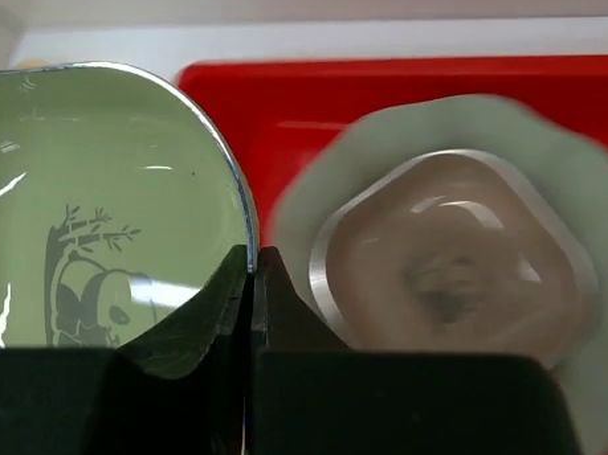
How much distance separates the camera from the point at [534, 203]?
0.319 m.
How much distance separates the camera from the point at [163, 107]?
0.151 m.
How much distance separates the camera from the point at [150, 151]?
0.159 m.
How much distance separates the camera from the point at [307, 258]?
0.348 m.
How much distance separates the camera from the point at [115, 274]?
0.167 m.
How much distance separates the camera from the point at [400, 263]?
0.357 m.
